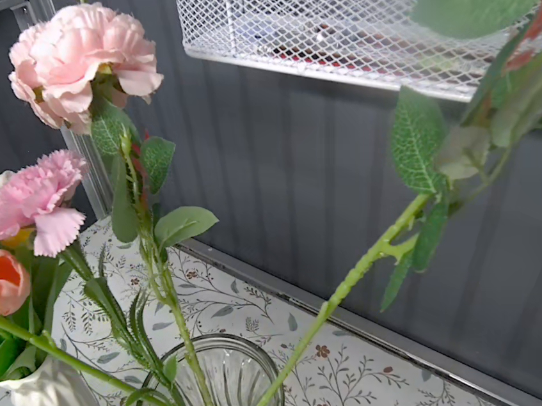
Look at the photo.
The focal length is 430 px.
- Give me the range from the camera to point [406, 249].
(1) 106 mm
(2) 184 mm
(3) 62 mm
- (2)
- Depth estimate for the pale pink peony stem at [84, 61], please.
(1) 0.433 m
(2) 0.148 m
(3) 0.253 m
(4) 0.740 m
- (3)
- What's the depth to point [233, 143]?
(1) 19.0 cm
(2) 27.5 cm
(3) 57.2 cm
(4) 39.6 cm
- (3)
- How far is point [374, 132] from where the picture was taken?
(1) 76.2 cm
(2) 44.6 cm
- (2)
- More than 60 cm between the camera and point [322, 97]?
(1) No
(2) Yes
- (1)
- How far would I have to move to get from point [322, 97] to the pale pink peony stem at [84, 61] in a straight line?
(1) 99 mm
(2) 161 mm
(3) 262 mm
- (3)
